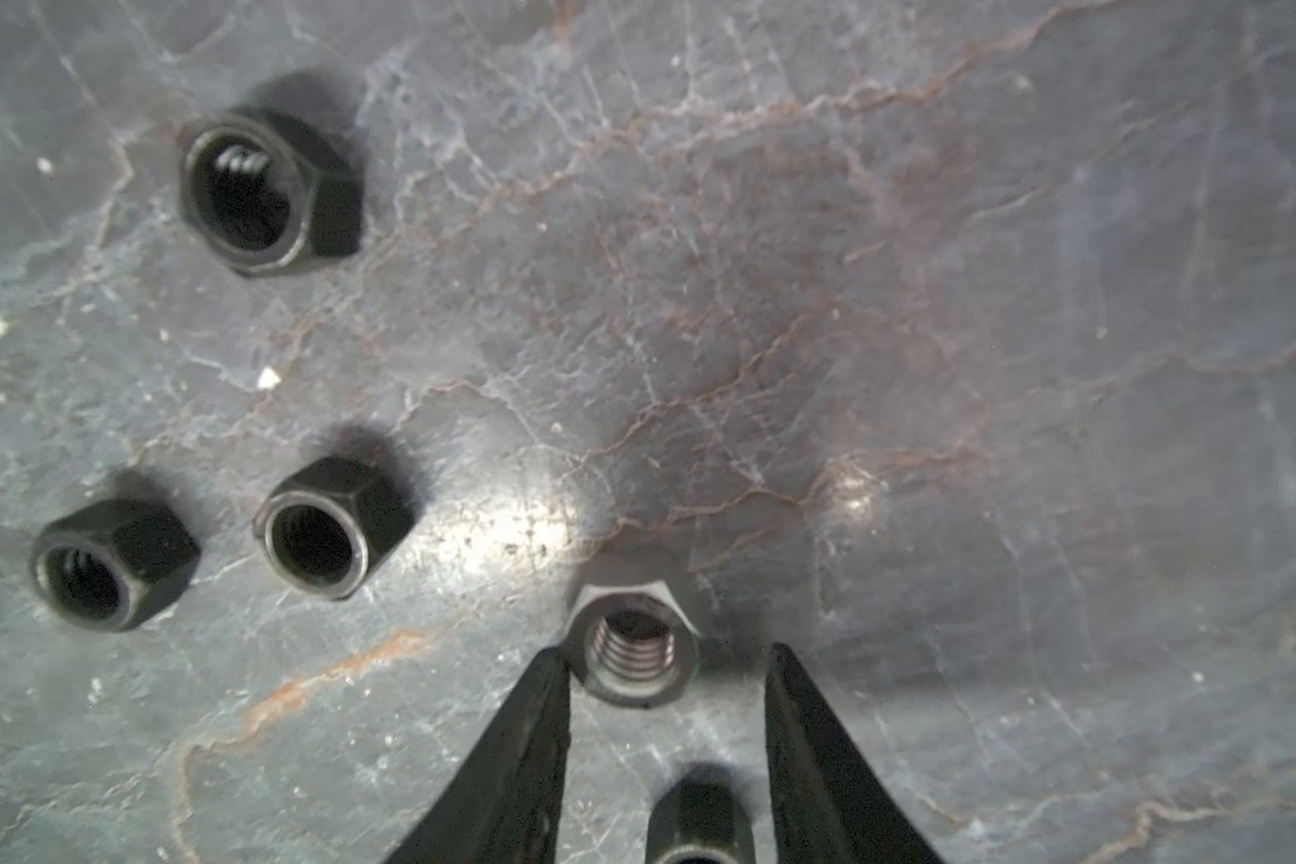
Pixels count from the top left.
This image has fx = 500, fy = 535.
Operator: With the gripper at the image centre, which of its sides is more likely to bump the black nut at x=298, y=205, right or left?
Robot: left
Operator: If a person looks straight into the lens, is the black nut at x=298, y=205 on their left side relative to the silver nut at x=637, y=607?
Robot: no
